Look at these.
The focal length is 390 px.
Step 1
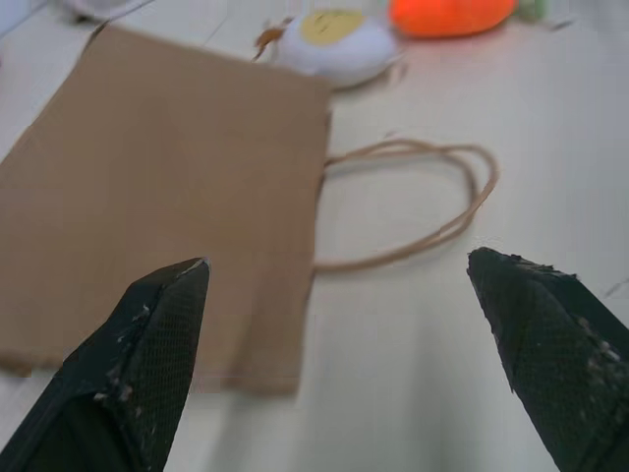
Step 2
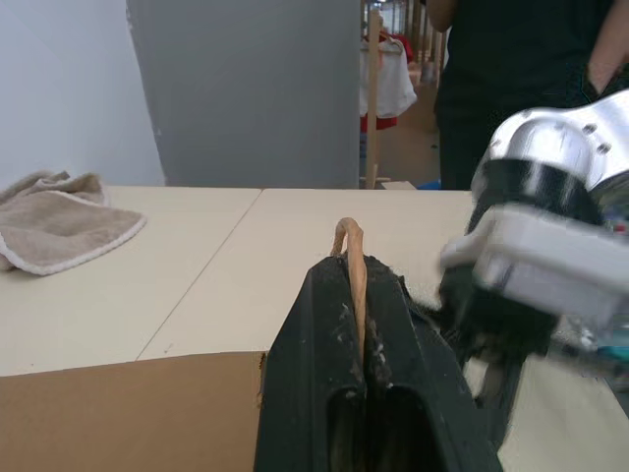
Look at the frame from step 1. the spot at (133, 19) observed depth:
45.0 cm.
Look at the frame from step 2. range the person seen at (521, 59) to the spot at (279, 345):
102.9 cm.
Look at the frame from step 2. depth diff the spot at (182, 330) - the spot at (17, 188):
-22.4 cm.
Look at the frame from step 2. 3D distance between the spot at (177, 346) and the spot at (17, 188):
44.7 cm.
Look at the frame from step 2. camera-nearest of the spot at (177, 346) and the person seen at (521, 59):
The spot at (177, 346).
